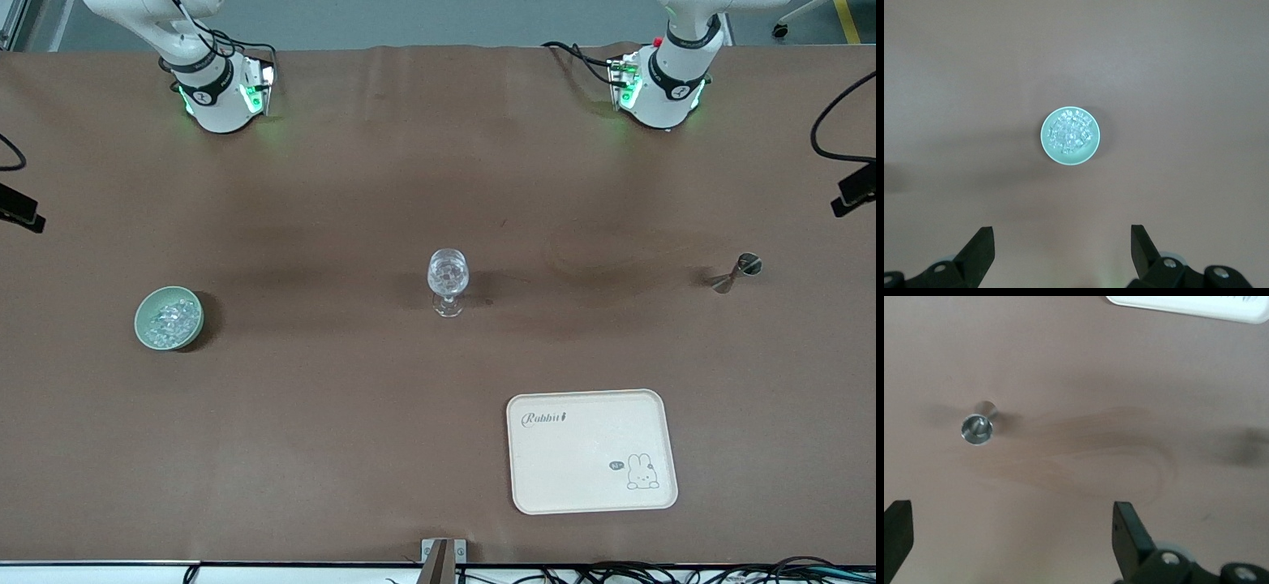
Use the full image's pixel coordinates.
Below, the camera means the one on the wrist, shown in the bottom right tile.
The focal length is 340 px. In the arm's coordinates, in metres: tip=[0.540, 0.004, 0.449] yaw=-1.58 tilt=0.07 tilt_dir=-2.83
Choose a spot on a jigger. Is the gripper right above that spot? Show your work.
Jigger: pixel (978, 427)
Going straight down, the gripper lands at: (1023, 388)
Error right in the image ≈ -0.068 m
Error up in the image ≈ -0.044 m
Image right, in the arm's axes = (cos(yaw), sin(yaw)) = (cos(-1.58), sin(-1.58)) = (-0.009, -1.000)
Image up, in the arm's axes = (-sin(yaw), cos(yaw)) = (1.000, -0.009)
Move = error right × image right + error up × image up = -0.068 × (-0.009, -1.000) + (-0.044) × (1.000, -0.009) = (-0.043, 0.068) m
Target = tip + move = (0.540, 0.004) + (-0.043, 0.068) = (0.497, 0.072) m
Distance to move = √((-0.043)² + 0.068²) = 0.080 m
Lined up (within 0.02 m)? 0.080 ≥ 0.02, so no
